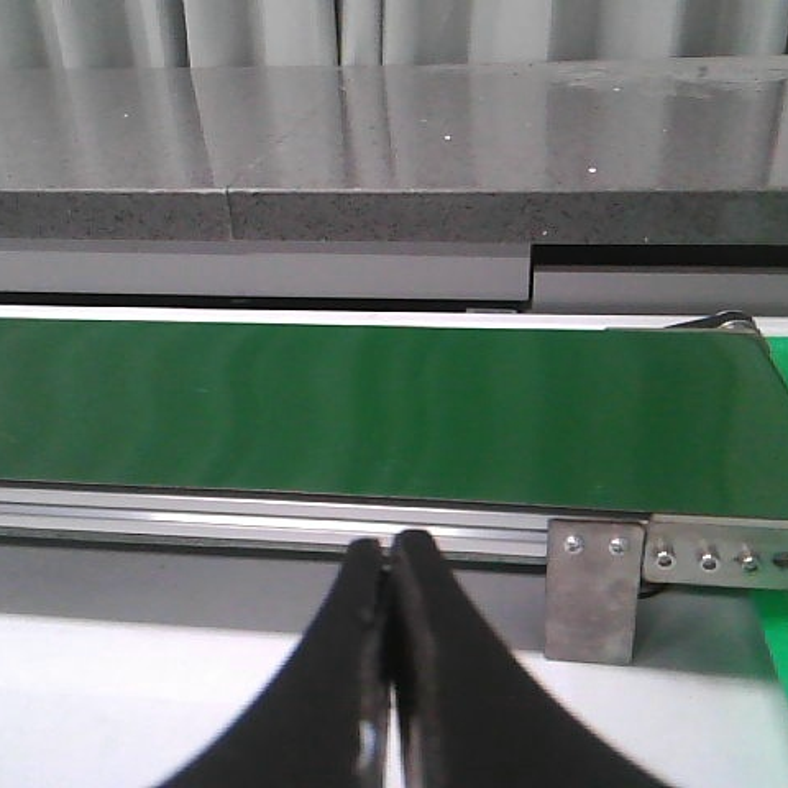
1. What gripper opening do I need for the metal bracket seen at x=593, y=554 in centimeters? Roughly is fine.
About 3 centimeters
